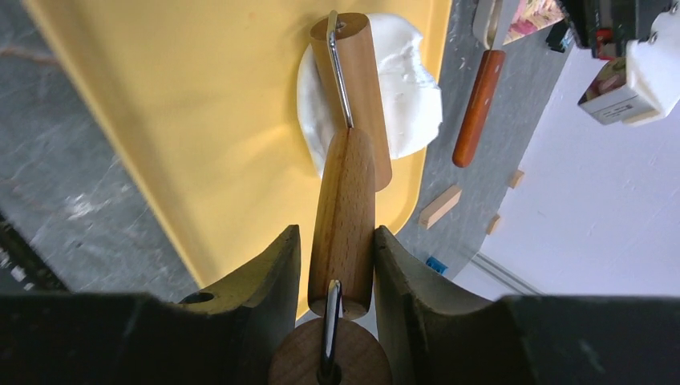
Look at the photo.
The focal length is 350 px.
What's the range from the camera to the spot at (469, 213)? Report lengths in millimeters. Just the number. 622
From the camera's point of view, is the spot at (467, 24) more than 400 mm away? no
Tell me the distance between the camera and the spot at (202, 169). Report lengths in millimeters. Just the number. 175
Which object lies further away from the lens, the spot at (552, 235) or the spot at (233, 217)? spot at (552, 235)
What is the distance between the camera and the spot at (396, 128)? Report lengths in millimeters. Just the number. 220
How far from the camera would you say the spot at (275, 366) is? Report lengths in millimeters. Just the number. 86
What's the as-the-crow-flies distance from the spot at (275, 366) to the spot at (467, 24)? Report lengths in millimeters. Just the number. 302
